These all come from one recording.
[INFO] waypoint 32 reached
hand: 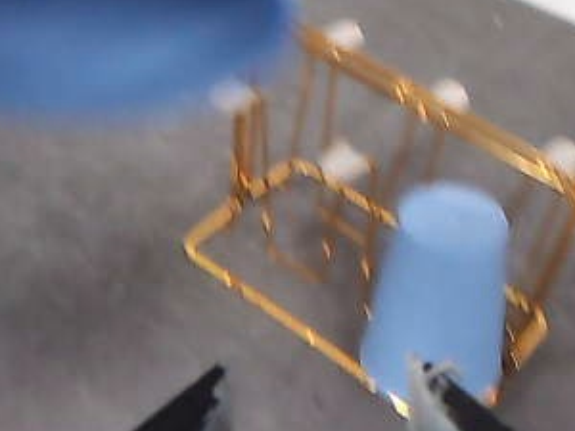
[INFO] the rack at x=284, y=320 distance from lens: 22.1 in.
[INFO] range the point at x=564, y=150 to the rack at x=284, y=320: 8.1 in.
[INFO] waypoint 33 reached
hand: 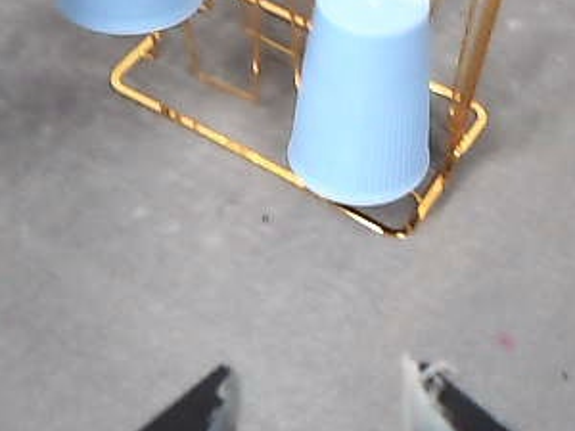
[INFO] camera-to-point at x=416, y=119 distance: 17.6 in.
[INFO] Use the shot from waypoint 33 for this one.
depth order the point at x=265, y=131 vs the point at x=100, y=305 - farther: The point at x=265, y=131.
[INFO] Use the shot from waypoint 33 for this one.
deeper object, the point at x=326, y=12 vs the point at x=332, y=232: The point at x=332, y=232.
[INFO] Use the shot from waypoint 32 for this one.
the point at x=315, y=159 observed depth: 26.4 in.
